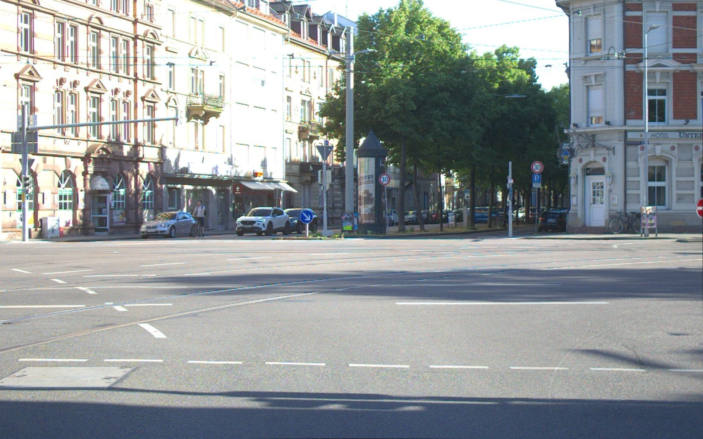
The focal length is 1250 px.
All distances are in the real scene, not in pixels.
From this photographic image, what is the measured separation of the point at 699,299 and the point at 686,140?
134ft

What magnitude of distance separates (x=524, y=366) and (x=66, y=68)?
56.8m

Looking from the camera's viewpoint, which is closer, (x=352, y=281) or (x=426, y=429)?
(x=426, y=429)

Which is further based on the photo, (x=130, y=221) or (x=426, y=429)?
(x=130, y=221)

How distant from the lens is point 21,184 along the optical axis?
60007 mm

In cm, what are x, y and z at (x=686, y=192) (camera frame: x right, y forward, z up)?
(1547, 5751, 101)

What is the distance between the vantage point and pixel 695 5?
57.4 meters

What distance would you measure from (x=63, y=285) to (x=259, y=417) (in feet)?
40.8

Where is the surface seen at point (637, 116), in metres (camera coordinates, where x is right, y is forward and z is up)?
(13.20, 57.45, 4.49)

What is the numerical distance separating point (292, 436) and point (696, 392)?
11.8ft

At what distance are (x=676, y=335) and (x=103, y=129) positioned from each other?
190 ft

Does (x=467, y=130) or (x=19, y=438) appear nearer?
(x=19, y=438)

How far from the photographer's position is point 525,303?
56.7ft

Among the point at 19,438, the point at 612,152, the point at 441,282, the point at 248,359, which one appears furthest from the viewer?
the point at 612,152

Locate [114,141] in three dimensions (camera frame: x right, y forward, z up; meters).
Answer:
(-12.89, 68.93, 4.01)

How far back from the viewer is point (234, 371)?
34.1 feet

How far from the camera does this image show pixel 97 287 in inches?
770

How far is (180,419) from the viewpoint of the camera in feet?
27.3

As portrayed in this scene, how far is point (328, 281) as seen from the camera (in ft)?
69.4

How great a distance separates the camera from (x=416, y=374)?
10.6m

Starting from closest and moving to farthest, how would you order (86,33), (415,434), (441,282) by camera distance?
(415,434)
(441,282)
(86,33)

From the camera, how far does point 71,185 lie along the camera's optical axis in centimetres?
6514

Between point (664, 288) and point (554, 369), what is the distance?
9.36 m
